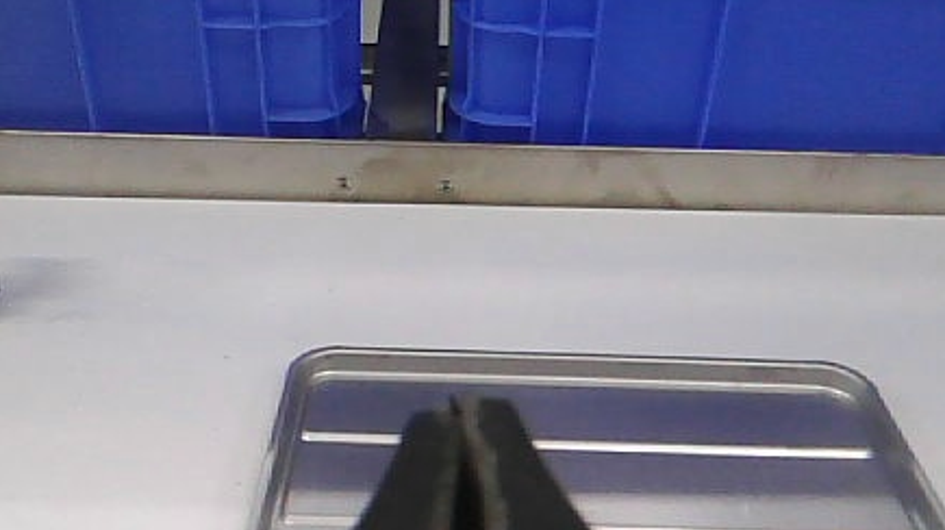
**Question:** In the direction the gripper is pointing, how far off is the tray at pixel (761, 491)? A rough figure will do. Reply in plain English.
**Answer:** Along where the gripper points, the separation between its tips and the tray at pixel (761, 491) is 0.23 meters.

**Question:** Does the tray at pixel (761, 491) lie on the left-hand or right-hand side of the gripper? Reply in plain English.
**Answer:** To reach the tray at pixel (761, 491), the hand has to go right.

